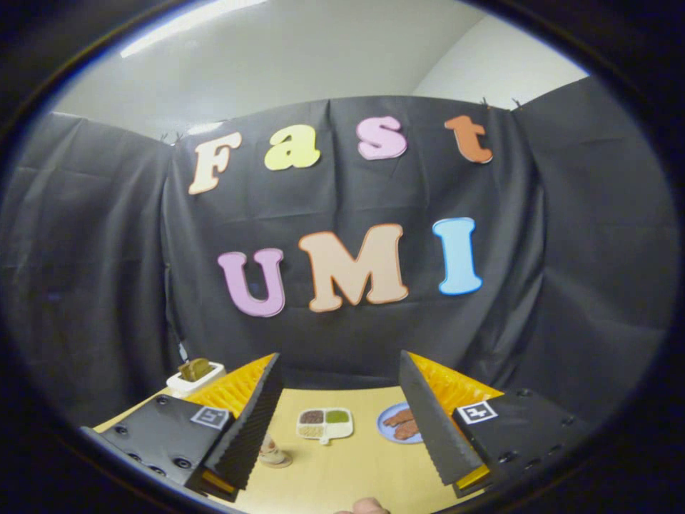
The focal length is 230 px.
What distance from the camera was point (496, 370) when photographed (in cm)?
65.2

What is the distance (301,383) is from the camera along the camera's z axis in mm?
832

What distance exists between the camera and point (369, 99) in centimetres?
76.9

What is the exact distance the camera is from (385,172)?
77.0 cm

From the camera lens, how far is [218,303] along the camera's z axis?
88.1 centimetres

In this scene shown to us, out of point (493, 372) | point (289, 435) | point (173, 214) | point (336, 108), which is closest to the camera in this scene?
point (289, 435)

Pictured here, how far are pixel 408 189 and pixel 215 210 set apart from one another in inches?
30.28

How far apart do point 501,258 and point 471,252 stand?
0.419ft

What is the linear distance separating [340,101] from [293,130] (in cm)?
25.0

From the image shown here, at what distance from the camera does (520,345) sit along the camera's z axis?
65.6 centimetres

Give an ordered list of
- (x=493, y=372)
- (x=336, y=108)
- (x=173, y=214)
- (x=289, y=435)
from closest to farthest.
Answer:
(x=289, y=435), (x=493, y=372), (x=336, y=108), (x=173, y=214)

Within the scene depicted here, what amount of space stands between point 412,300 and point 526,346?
1.843ft

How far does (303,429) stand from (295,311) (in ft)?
1.579

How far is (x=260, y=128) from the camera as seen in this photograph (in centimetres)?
83.5

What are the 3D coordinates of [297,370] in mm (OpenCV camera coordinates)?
(-185, 524, 835)

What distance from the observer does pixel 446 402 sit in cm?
7.8

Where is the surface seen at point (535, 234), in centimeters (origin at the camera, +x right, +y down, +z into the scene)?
(74.4, -11.0, 67.4)

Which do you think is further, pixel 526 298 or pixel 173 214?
pixel 173 214

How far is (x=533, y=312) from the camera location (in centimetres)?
66.6

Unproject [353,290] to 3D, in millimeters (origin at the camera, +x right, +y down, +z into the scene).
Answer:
(38, 132, 790)

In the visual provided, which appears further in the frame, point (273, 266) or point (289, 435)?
point (273, 266)

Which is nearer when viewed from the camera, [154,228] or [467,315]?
[467,315]

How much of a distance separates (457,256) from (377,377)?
0.596 m
